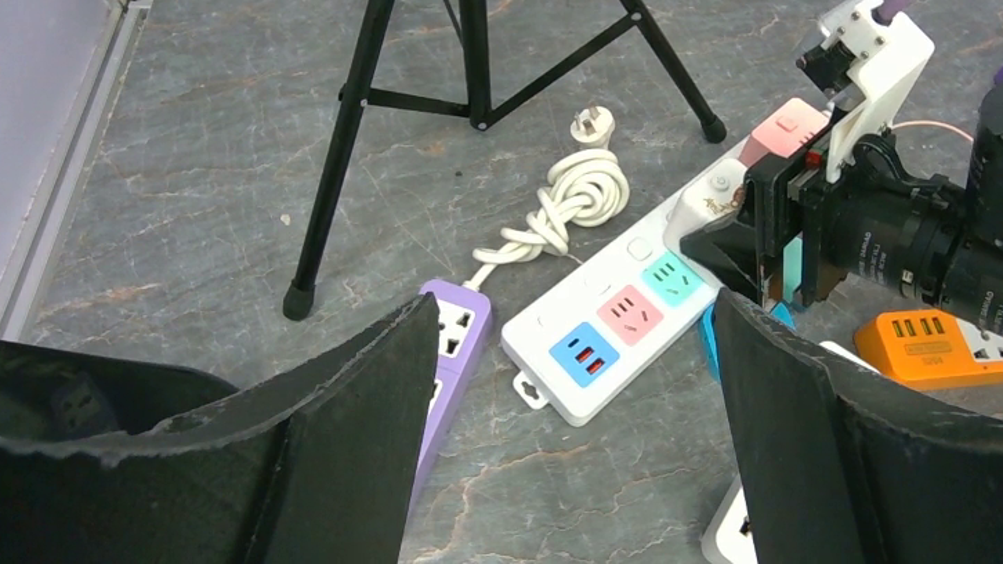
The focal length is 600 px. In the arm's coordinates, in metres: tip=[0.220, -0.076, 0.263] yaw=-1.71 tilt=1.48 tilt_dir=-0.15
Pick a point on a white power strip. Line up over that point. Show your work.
White power strip: pixel (618, 308)
Going straight down, the gripper lands at: (547, 501)
Error right in the picture ≈ 0.043 m
Error up in the picture ≈ 0.114 m
Picture right, in the arm's axes = (cos(yaw), sin(yaw)) = (cos(-1.71), sin(-1.71)) = (-0.139, -0.990)
Picture up, in the arm's axes = (-sin(yaw), cos(yaw)) = (0.990, -0.139)
Move = error right * picture right + error up * picture up = 0.043 * (-0.139, -0.990) + 0.114 * (0.990, -0.139) = (0.107, -0.058) m
New position = tip + move = (0.220, -0.076) + (0.107, -0.058) = (0.327, -0.134) m
Distance to move = sqrt(0.107^2 + (-0.058)^2) = 0.122 m
Already lined up (within 0.02 m)? 0.122 >= 0.02, so no
